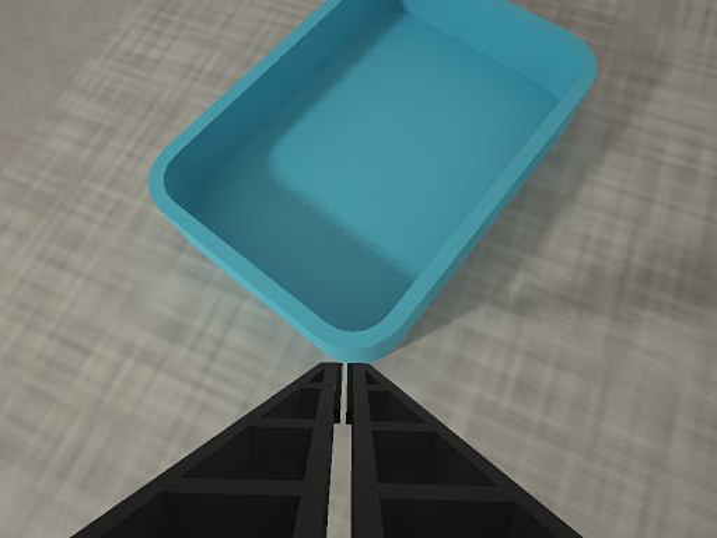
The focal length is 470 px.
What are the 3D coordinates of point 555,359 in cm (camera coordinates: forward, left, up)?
(17.8, -7.4, -3.4)

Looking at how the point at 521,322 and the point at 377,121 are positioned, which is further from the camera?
the point at 377,121

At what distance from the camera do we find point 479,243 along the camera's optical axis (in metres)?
0.197

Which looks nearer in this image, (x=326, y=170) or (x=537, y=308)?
(x=537, y=308)

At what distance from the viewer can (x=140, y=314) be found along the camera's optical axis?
0.630ft

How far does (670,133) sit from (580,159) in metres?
0.043

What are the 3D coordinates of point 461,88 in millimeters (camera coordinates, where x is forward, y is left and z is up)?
(222, -48, 84)

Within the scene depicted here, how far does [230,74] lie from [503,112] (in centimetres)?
13.4

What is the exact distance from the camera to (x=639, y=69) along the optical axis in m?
0.225

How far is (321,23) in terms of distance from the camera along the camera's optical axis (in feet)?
0.683

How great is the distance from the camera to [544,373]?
0.579ft

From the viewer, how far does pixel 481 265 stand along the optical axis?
19.3 cm

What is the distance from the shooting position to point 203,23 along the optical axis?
24.9 cm

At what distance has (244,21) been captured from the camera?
0.248 metres

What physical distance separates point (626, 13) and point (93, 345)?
292mm

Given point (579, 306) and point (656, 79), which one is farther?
point (656, 79)

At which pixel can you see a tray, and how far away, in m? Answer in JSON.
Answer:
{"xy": [371, 159], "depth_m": 0.210}

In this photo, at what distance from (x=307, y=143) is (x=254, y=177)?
1.13 inches
